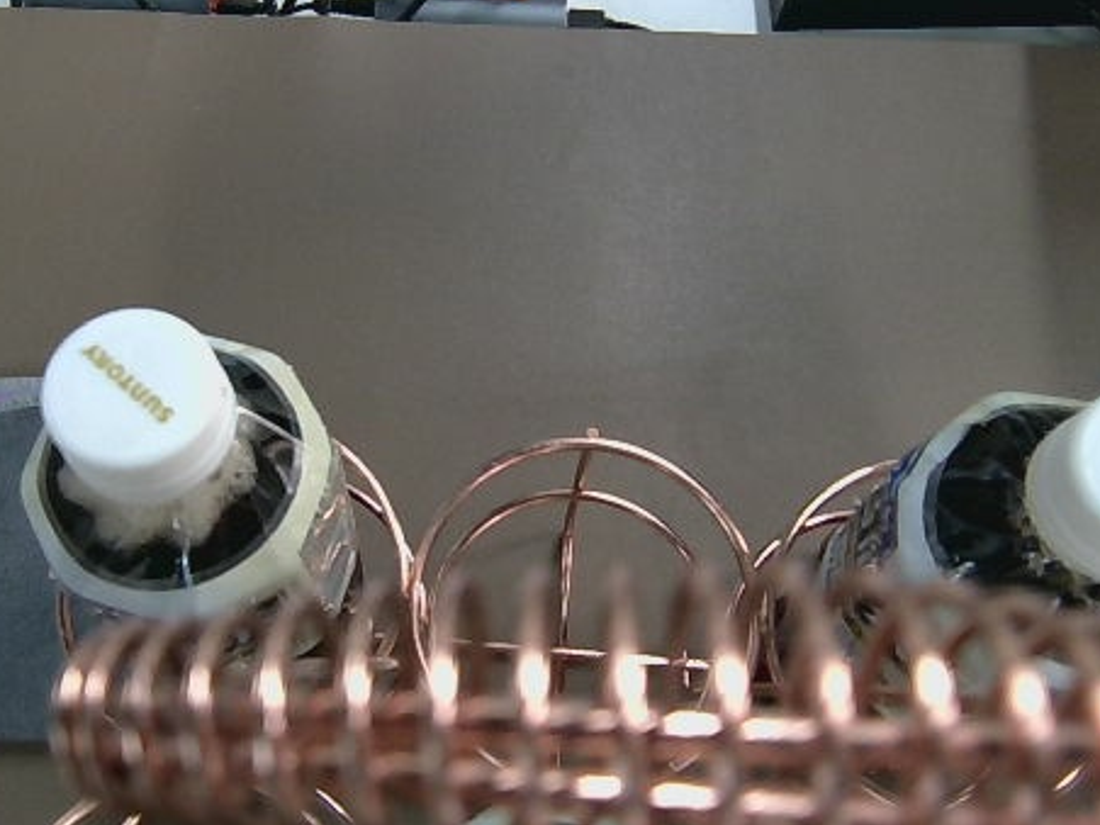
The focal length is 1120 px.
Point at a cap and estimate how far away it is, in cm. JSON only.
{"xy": [139, 407], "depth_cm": 18.7}
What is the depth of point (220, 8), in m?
0.557
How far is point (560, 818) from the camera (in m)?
0.194
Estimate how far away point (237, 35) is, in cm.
45.9
